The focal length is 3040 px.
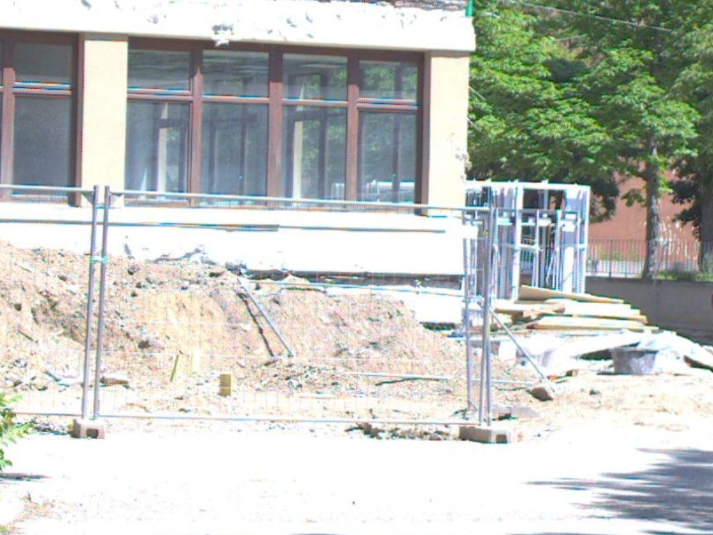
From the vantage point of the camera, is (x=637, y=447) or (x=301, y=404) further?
(x=301, y=404)

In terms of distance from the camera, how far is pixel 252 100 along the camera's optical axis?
152 ft

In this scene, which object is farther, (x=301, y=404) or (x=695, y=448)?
(x=301, y=404)

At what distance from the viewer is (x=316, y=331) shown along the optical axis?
1374 inches

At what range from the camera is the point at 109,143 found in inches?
1777

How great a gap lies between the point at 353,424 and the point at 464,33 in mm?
19330

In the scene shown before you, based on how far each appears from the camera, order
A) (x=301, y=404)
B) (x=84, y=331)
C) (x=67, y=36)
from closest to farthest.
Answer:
1. (x=301, y=404)
2. (x=84, y=331)
3. (x=67, y=36)

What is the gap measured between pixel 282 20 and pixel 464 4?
3.21 metres

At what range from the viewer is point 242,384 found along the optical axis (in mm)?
32669

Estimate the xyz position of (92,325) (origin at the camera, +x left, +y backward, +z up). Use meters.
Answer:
(2.95, -33.97, -0.65)

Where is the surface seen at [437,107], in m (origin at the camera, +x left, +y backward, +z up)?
(-1.26, -47.71, 2.47)

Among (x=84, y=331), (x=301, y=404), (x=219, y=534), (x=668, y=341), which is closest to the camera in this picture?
(x=219, y=534)

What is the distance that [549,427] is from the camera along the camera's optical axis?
29.0 m

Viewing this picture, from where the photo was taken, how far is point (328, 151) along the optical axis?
5319cm

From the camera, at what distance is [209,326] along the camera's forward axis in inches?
1351

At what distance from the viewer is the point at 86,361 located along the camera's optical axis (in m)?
32.2

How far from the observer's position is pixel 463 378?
35.2 meters

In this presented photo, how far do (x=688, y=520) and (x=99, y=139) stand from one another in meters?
27.1

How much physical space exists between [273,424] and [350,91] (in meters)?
19.6

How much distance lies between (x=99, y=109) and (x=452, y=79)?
5.95 meters

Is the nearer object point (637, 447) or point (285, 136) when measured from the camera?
point (637, 447)

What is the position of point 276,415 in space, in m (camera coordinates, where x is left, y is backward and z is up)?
(0.74, -28.04, -1.35)

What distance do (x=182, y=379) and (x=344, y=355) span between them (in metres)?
2.14
